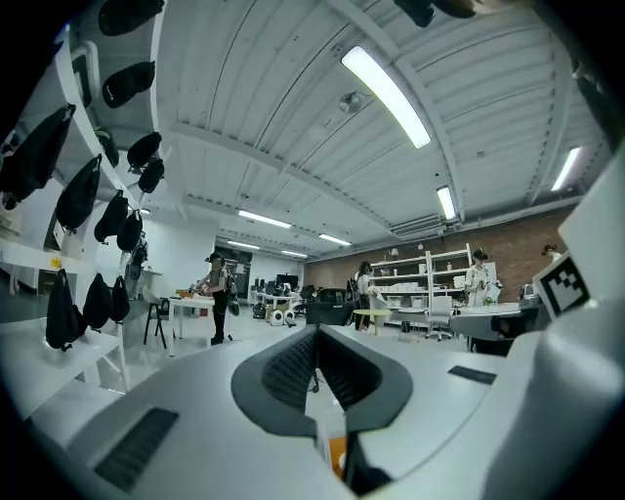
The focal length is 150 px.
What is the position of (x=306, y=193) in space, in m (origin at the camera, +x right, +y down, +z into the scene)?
(-0.201, -1.193, 2.877)

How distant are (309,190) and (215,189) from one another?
203.6 cm

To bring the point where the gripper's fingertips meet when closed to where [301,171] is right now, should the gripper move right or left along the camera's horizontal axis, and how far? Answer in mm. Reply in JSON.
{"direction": "left", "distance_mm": 250}

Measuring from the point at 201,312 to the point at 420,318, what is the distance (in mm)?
5818

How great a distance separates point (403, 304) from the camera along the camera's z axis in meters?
3.45

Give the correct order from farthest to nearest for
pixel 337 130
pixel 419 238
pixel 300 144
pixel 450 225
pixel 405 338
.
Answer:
pixel 419 238, pixel 450 225, pixel 405 338, pixel 300 144, pixel 337 130

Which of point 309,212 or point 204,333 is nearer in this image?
point 204,333

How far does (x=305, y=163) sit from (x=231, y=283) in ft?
7.74

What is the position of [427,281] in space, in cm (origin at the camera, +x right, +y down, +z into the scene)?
(295.9, 78.0, 336.7)

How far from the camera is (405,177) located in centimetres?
215.6

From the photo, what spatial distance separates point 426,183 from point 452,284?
2.37 meters

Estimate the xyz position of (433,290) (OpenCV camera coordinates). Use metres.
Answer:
(2.772, 0.903, 2.918)

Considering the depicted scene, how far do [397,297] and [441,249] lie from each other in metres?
1.82

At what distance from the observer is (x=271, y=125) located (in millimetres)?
1482

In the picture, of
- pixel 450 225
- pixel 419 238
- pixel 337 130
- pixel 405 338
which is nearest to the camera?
pixel 337 130

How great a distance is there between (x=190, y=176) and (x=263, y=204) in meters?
1.67

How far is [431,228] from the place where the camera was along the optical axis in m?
3.23

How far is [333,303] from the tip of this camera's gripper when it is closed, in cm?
124.2

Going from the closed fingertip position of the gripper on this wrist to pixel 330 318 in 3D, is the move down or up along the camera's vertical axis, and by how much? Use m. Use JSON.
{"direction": "down", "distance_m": 0.575}

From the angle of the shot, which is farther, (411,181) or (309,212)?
(309,212)

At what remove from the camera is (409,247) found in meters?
4.11

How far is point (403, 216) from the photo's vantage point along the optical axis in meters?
3.46

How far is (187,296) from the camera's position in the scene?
170.7 cm

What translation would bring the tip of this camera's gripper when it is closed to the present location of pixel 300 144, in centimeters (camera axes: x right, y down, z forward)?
(-22.6, -155.6, 166.2)

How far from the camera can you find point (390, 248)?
4.64 meters

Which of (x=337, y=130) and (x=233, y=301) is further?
(x=233, y=301)

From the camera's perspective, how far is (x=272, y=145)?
178.0 centimetres
